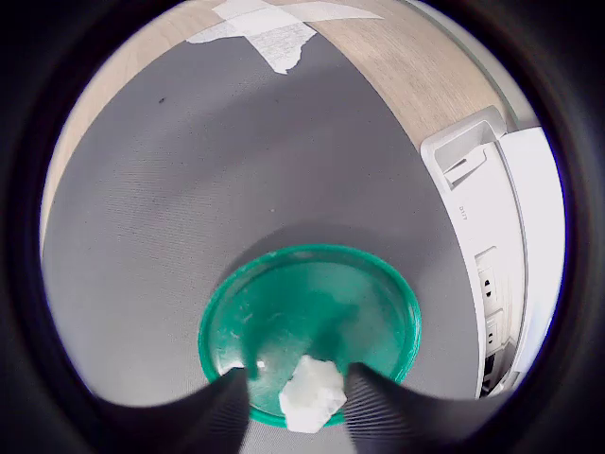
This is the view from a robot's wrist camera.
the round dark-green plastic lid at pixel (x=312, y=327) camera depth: 90 mm
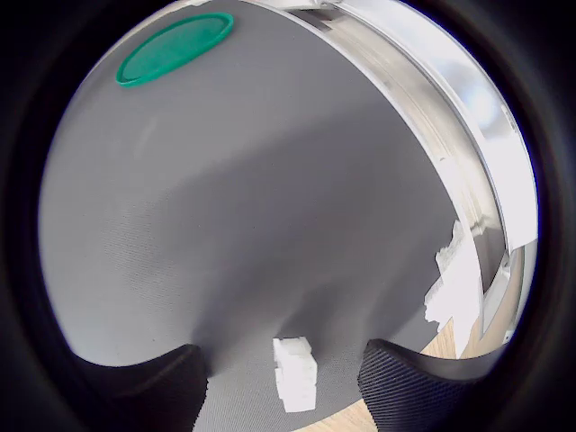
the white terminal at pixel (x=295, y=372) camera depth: 64 mm
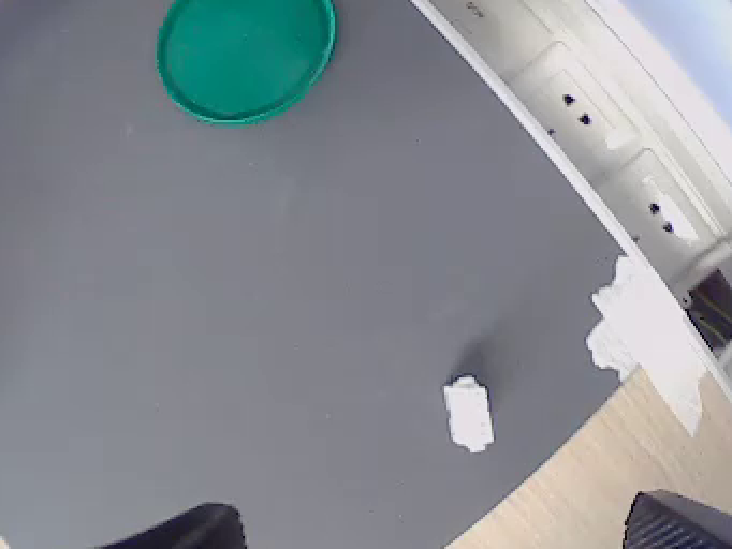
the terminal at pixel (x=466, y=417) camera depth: 235 mm
